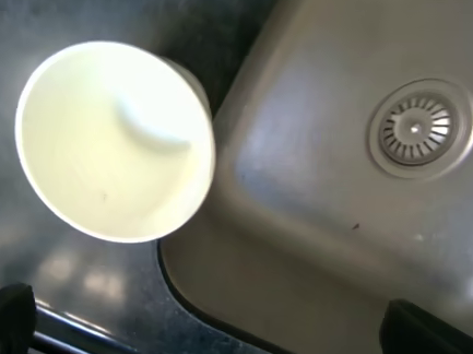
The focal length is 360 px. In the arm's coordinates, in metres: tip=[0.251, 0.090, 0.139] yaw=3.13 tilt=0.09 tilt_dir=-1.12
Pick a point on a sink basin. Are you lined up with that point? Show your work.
Sink basin: at (382, 200)
Going straight down, the gripper lands at: (221, 156)
Offset right in the image ≈ 0.134 m
Offset up in the image ≈ -0.056 m
Image right, in the arm's axes = (cos(yaw), sin(yaw)) = (cos(3.13), sin(3.13)) = (-1.000, 0.012)
Image up, in the arm's axes = (-sin(yaw), cos(yaw)) = (-0.012, -1.000)
Move = offset right * image right + offset up * image up = 0.134 * (-1.000, 0.012) + (-0.056) * (-0.012, -1.000) = (-0.133, 0.058) m
New position = tip + move = (0.251, 0.090) + (-0.133, 0.058) = (0.118, 0.148) m
Distance to move = sqrt((-0.133)^2 + 0.058^2) = 0.145 m
Lined up (within 0.02 m)? 0.145 >= 0.02, so no
